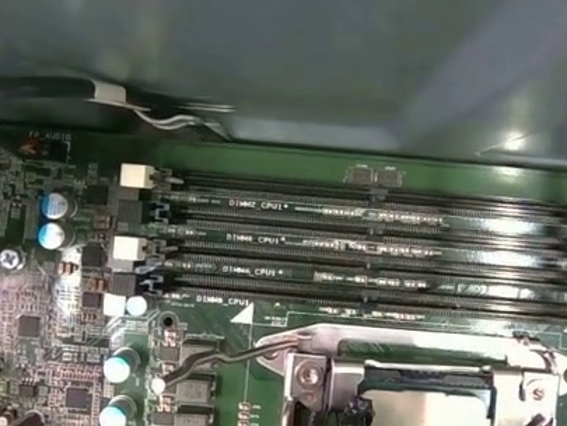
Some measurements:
Prompt: What's the camera depth reading for the spot at (9, 90)?
A. 8 centimeters B. 12 centimeters C. 6 centimeters D. 17 centimeters
Response: B

Prompt: What's the camera depth reading for the spot at (298, 339)?
A. 29 centimeters B. 17 centimeters
Response: B

Prompt: What's the camera depth reading for the spot at (7, 125)?
A. 31 centimeters B. 17 centimeters
Response: B

Prompt: What's the camera depth reading for the spot at (247, 317)?
A. 9 centimeters B. 12 centimeters C. 17 centimeters
Response: C

Prompt: What's the camera depth reading for the spot at (102, 237)?
A. 43 centimeters B. 17 centimeters C. 11 centimeters D. 27 centimeters
Response: B

Prompt: What's the camera depth reading for the spot at (91, 296)?
A. 17 centimeters B. 84 centimeters C. 50 centimeters D. 29 centimeters
Response: A

Prompt: Estimate how far from the lens the spot at (270, 384) is.
A. 11 centimeters B. 17 centimeters C. 6 centimeters D. 28 centimeters
Response: B

Prompt: Straight-line distance, the spot at (9, 90) to the spot at (298, 339)?
A. 6 centimeters B. 10 centimeters
Response: B

